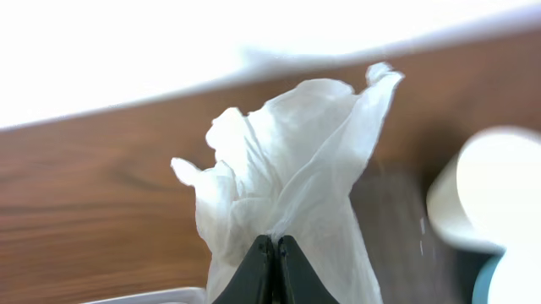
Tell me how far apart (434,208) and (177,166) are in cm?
27.1

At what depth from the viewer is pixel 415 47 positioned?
34.7cm

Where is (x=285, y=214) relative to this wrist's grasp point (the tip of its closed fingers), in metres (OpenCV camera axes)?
(0.009, 0.003, 0.069)

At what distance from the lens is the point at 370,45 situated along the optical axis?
339 mm

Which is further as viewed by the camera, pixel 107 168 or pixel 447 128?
pixel 107 168

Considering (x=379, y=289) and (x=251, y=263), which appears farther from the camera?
(x=379, y=289)

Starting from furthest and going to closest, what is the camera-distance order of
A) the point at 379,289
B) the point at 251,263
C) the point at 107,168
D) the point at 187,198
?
1. the point at 107,168
2. the point at 187,198
3. the point at 379,289
4. the point at 251,263

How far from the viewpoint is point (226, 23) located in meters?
0.283

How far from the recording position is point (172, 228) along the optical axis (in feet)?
0.965

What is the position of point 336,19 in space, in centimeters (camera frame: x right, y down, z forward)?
(6.9, -14.6, 29.7)

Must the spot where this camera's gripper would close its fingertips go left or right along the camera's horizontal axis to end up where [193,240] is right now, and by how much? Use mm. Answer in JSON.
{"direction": "left", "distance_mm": 81}

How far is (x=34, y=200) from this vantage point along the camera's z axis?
32.8 centimetres

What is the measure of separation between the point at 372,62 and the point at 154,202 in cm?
31.4

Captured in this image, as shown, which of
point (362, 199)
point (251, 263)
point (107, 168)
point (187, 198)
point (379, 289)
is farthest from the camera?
point (107, 168)

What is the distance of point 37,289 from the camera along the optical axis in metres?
0.285

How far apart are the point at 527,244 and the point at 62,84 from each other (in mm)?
464

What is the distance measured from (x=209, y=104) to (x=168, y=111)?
0.180ft

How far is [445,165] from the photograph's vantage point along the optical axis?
11.14 inches

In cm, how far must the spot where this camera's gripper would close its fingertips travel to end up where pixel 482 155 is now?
19.0

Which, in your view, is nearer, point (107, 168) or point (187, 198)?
point (187, 198)

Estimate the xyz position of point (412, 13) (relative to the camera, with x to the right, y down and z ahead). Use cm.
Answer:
(15.7, -15.6, 30.3)

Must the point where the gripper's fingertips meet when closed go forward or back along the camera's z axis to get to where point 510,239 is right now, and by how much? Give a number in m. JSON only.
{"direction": "forward", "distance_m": 0.083}

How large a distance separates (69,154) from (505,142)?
1.503 ft

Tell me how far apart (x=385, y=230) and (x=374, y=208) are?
0.92 inches

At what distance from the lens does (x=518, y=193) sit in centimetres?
19.4

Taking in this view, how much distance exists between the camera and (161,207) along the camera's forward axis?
0.306m

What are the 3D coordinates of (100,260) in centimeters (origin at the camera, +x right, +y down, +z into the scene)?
(-18.3, 11.5, 29.0)
